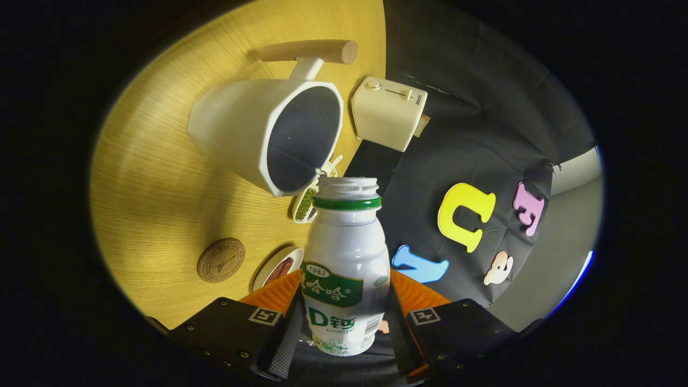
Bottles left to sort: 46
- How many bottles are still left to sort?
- 46 bottles
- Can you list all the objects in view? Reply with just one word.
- Several
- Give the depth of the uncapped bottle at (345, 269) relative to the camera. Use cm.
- 8.5cm
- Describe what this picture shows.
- A gripper holds a white plastic bottle with a green neck ring, in front of a wooden surface with a white vessel lying on its side and a black surface with colourful letters.
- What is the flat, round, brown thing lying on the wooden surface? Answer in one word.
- Coaster
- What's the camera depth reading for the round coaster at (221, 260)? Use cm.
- 18.4cm
